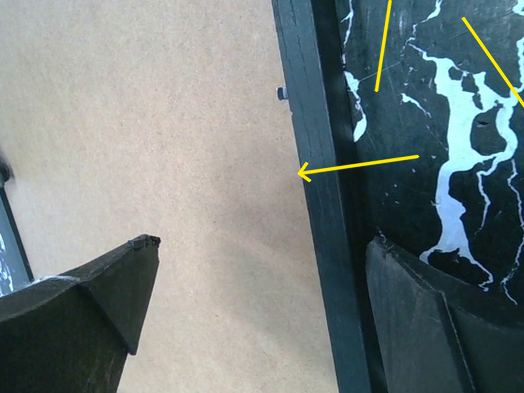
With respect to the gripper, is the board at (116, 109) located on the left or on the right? left
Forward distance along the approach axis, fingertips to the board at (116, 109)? ~8.8 centimeters
